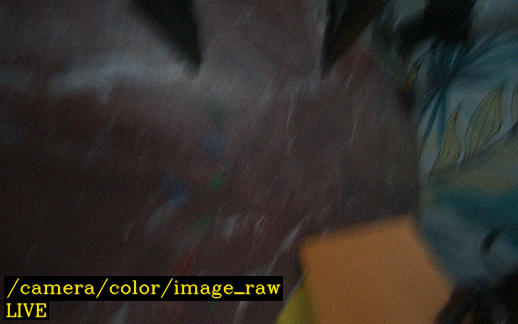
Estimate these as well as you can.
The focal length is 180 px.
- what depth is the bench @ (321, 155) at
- 11.3 in
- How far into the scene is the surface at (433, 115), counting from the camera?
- 24.6 in
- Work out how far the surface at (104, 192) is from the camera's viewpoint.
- 5.3 in
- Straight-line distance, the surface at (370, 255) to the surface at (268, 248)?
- 5.0 in
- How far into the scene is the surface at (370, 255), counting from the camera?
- 8.8 in
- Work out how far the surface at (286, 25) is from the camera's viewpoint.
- 9.9 in
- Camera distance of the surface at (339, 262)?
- 8.8 in
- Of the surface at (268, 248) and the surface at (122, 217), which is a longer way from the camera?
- the surface at (268, 248)
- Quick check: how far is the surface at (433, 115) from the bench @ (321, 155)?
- 24.3 in
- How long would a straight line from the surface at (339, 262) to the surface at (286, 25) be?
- 11.7 in
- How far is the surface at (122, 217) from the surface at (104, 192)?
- 0.8 in
